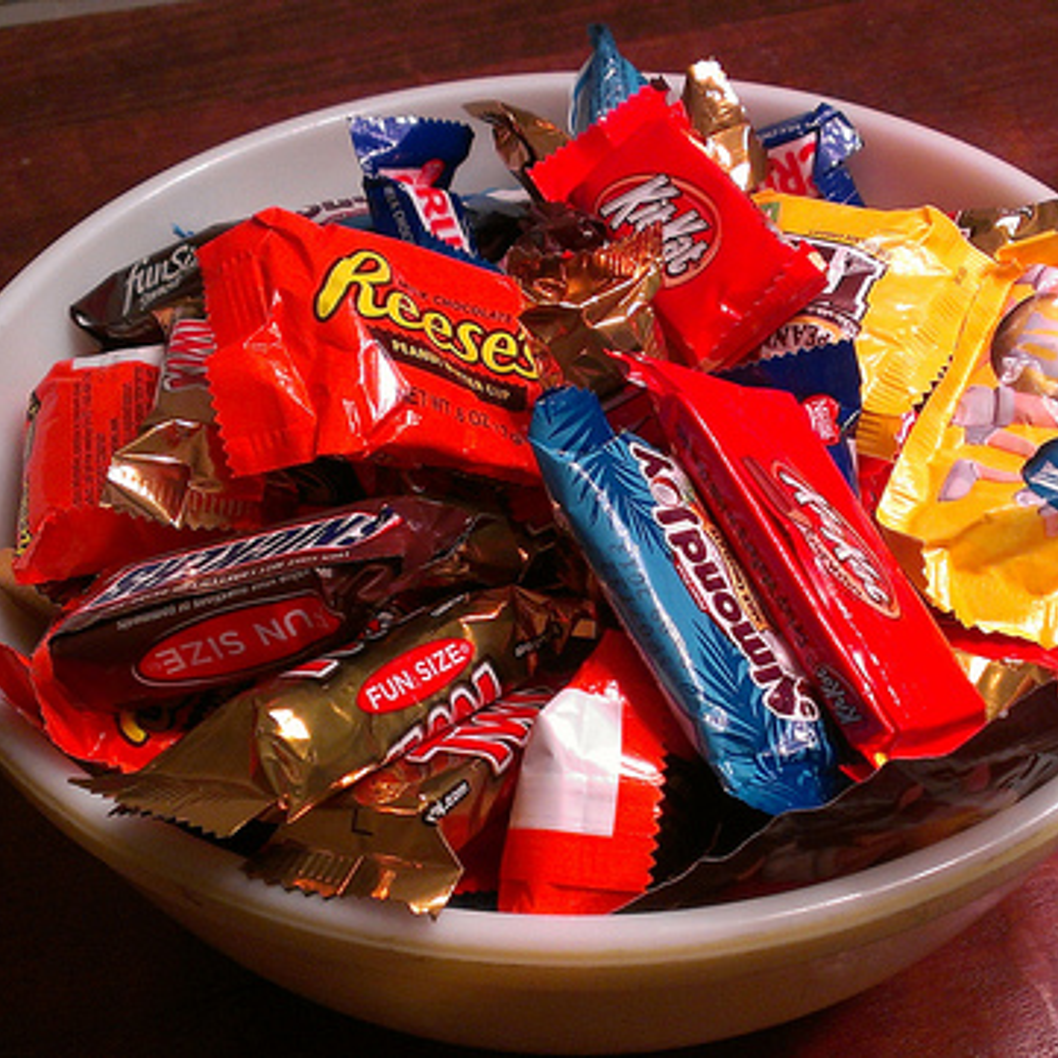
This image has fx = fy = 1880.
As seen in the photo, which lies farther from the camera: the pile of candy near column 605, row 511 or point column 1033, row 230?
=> point column 1033, row 230
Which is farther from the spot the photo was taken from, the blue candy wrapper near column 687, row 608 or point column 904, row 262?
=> point column 904, row 262
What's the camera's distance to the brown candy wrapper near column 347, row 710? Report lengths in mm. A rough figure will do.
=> 323 millimeters
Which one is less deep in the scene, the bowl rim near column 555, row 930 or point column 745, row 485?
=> the bowl rim near column 555, row 930
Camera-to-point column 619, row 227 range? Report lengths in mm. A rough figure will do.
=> 392 millimeters
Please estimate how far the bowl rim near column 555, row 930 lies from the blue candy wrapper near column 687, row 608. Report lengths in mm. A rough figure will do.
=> 65 millimeters
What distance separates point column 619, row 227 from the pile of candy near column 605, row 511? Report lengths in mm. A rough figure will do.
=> 86 millimeters
